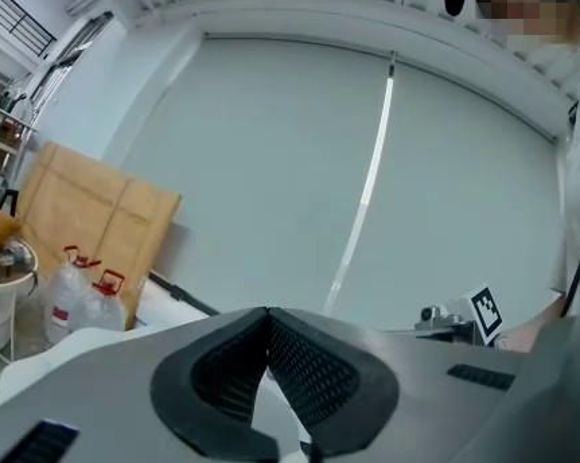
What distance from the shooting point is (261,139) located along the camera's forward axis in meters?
1.25

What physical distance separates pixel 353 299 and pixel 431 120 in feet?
4.36

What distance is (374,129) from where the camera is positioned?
1.22 metres

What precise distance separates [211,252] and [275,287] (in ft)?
1.42

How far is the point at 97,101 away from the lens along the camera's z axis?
121.8 cm

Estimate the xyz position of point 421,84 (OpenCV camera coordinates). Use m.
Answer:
(1.079, -1.119, 1.241)

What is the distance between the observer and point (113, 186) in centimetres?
101.6

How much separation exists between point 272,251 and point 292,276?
183 millimetres

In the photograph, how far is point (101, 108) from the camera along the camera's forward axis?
1191 mm

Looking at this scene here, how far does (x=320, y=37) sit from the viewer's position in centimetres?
132.0

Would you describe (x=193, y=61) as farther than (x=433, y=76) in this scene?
Yes

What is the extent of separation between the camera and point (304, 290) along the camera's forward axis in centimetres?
112.8

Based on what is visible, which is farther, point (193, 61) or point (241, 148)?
point (193, 61)

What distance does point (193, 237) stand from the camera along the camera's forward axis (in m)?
1.20

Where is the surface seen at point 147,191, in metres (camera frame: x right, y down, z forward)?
(-0.827, -0.220, 0.998)

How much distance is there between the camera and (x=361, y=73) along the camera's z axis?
127.9 centimetres

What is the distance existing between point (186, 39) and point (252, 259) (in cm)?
214.9

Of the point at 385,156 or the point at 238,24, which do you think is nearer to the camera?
the point at 385,156

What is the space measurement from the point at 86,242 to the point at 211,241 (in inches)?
34.48

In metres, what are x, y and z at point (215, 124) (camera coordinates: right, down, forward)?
(-0.528, -0.777, 1.290)

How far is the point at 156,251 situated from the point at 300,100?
1357mm
